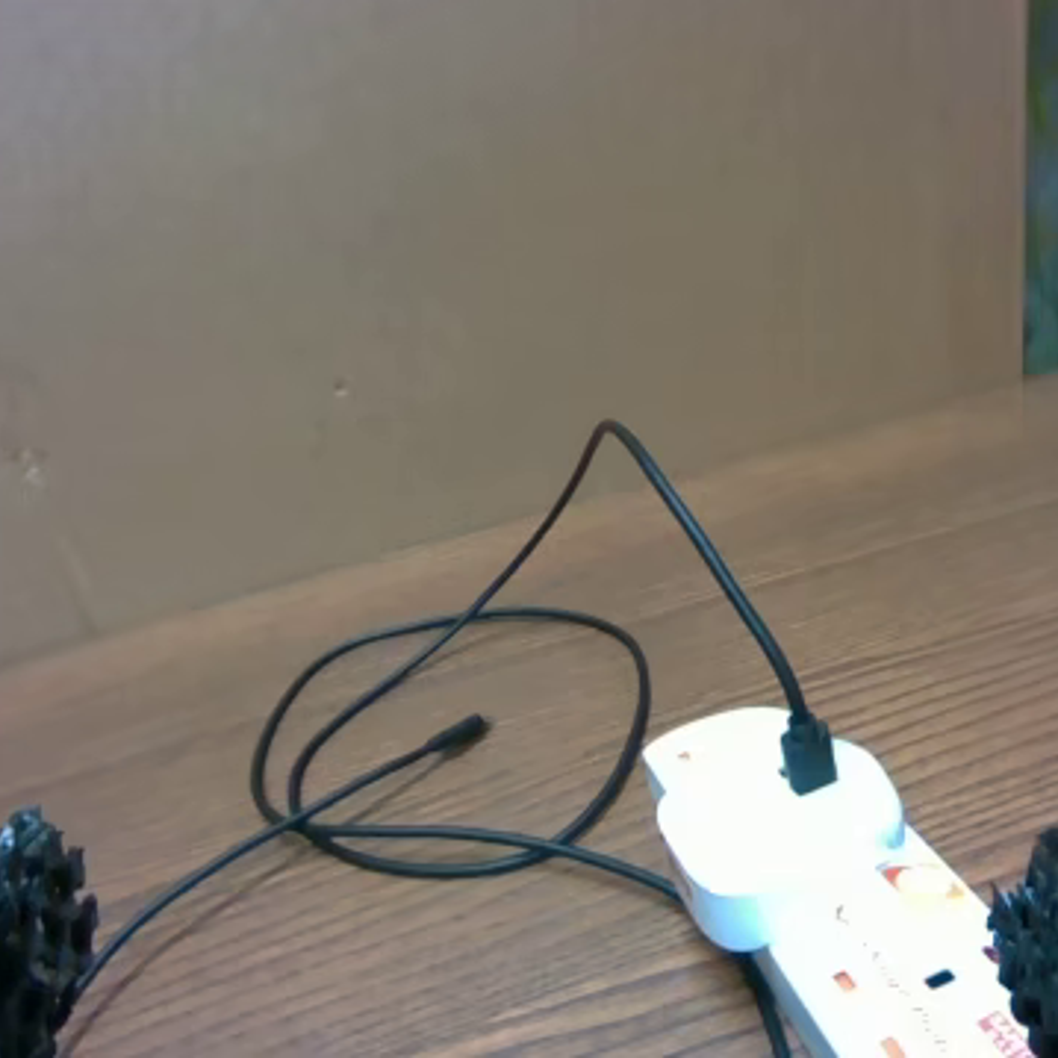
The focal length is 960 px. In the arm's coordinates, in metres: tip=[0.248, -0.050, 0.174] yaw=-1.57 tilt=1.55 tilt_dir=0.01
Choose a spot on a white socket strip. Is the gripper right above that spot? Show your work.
White socket strip: pixel (879, 941)
Going straight down, the gripper lands: below the picture
Offset right in the picture ≈ 0.056 m
Offset up in the picture ≈ 0.116 m
Picture right, in the arm's axes = (cos(yaw), sin(yaw)) = (cos(-1.57), sin(-1.57)) = (0.001, -1.000)
Picture up, in the arm's axes = (-sin(yaw), cos(yaw)) = (1.000, 0.001)
Move = offset right * picture right + offset up * picture up = 0.056 * (0.001, -1.000) + 0.116 * (1.000, 0.001) = (0.116, -0.056) m
New position = tip + move = (0.248, -0.050) + (0.116, -0.056) = (0.364, -0.106) m
Distance to move = sqrt(0.116^2 + (-0.056)^2) = 0.129 m
Lined up (within 0.02 m)? 0.129 >= 0.02, so no
